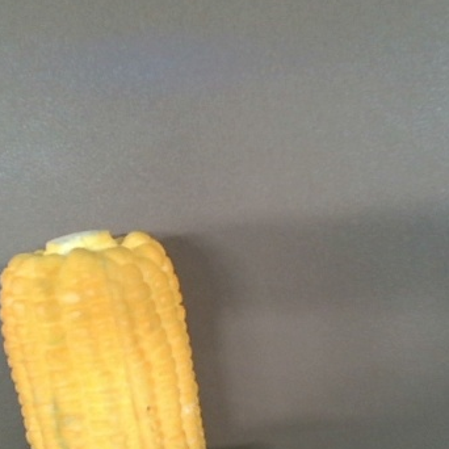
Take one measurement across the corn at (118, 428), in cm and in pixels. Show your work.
Actual size ≈ 5.0 cm
Edges: (27, 443), (201, 415)
Size in pixels = sqrt((201 - 27)^2 + (443 - 415)^2) = 176 px
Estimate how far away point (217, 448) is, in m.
0.181
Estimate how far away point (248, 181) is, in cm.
16.3
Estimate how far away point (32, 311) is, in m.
0.130
